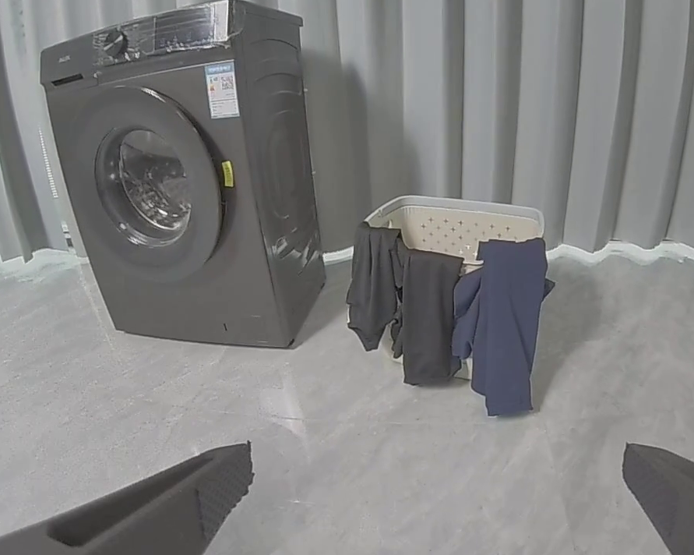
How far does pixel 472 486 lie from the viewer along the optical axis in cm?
67.1

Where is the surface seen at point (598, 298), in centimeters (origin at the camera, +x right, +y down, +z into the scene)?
(77.5, 7.9, 110.9)

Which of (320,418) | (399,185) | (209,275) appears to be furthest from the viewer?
(399,185)

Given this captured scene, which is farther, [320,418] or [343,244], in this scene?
[343,244]

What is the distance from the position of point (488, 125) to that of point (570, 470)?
1.03 meters

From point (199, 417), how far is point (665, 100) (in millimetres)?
1681

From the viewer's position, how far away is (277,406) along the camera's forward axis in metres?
0.93

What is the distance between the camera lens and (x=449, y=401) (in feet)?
2.84

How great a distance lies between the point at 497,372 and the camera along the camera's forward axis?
0.75m

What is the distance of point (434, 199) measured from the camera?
1.01m

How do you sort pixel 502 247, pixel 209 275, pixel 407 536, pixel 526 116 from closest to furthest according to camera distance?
pixel 407 536 → pixel 502 247 → pixel 209 275 → pixel 526 116

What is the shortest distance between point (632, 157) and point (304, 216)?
3.839ft

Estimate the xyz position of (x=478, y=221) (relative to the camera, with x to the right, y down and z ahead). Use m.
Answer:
(0.327, -0.139, 0.973)

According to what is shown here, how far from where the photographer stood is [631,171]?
121.3 cm

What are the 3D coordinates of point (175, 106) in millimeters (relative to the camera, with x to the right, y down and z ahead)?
(-367, -345, 791)

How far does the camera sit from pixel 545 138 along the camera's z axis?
119.1 cm

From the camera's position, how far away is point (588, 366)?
0.87 metres

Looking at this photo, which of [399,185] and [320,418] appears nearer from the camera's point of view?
[320,418]

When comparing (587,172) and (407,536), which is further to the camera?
(587,172)

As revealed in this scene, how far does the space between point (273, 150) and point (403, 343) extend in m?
0.54

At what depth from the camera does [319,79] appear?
126.8cm

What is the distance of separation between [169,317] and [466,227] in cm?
85.4

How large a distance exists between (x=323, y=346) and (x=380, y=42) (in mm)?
946
